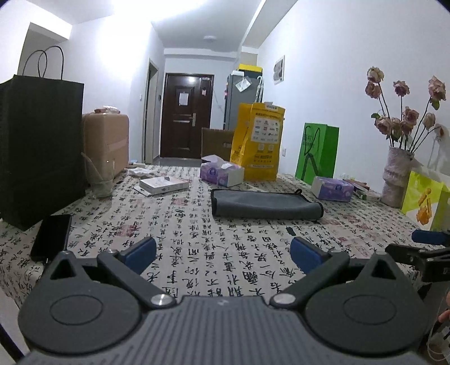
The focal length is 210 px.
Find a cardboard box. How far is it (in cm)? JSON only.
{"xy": [218, 171], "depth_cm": 71.2}
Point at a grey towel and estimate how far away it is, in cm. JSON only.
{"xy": [228, 203], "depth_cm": 48.0}
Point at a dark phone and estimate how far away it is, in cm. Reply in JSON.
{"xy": [52, 237], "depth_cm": 28.2}
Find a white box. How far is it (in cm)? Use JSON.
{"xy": [163, 184], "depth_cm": 60.3}
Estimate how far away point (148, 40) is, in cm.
274.2
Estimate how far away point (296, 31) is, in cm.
170.6
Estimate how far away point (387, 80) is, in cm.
72.3
